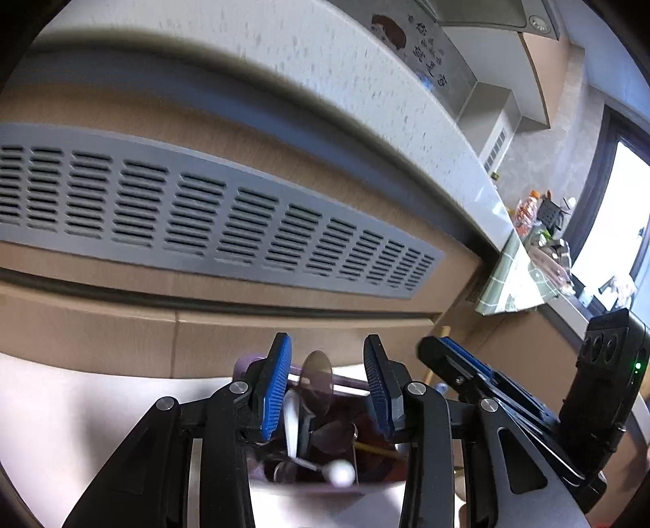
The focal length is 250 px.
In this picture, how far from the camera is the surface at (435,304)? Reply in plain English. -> 39.9 centimetres.
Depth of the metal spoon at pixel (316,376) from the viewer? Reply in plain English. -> It's 12.9 centimetres away.
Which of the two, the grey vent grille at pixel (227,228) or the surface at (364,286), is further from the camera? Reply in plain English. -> I think the surface at (364,286).
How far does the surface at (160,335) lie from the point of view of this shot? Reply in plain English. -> It's about 18.0 centimetres away.
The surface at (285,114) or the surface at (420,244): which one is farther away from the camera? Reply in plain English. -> It's the surface at (420,244).
